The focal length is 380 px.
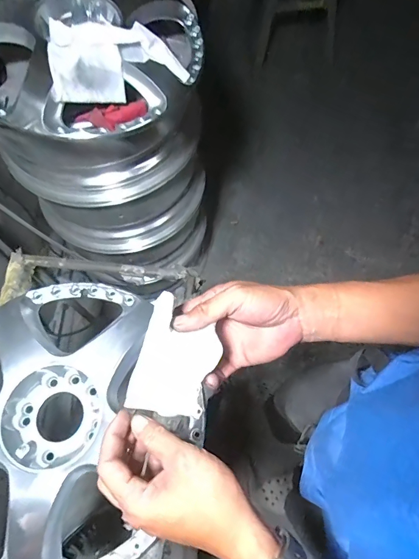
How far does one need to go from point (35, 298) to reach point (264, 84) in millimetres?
1205

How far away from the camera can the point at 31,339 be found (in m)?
0.557

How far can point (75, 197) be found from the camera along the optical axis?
32.81 inches

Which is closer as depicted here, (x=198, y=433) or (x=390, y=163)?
(x=198, y=433)

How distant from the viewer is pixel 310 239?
56.00 inches

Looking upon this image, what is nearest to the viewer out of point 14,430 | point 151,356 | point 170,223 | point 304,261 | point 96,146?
point 151,356

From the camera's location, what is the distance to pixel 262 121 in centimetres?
148.2

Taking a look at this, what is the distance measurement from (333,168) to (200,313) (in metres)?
1.424

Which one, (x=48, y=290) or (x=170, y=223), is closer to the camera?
(x=48, y=290)

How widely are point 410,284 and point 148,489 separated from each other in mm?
297

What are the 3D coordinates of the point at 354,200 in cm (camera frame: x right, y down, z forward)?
(59.2, -32.3, 154.0)

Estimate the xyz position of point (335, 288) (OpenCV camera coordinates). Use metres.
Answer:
(0.127, 0.009, 0.378)

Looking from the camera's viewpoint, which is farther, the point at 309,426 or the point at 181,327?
the point at 309,426

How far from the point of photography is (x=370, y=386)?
0.421 metres

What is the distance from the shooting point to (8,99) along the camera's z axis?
2.221 ft

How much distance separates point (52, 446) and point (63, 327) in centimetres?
78.8

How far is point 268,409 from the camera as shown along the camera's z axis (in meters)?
1.042

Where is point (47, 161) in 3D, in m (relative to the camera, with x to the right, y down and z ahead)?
(-0.315, -0.229, 0.736)

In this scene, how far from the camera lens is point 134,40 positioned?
59.2 centimetres

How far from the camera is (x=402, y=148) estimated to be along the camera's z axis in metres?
1.450

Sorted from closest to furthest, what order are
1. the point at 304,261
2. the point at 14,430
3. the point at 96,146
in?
the point at 14,430 < the point at 96,146 < the point at 304,261

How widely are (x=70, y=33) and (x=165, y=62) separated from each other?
0.479 ft

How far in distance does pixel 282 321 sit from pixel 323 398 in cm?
26.7
